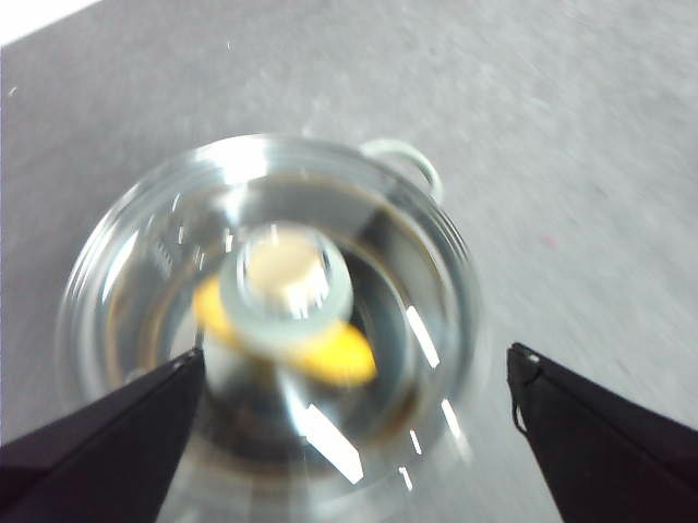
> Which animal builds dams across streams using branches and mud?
The beaver
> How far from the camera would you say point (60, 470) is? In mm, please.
77 mm
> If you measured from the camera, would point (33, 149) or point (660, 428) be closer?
point (660, 428)
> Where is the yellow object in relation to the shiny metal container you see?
Inside the metal container
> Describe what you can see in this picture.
A shiny, round metal pot or bowl holding a yellow object and a pale, rounded object sits on a grey surface, with two dark gripper fingers reaching in from the lower edges.
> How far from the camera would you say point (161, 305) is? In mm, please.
315 mm
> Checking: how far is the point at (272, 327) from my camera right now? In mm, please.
261 mm
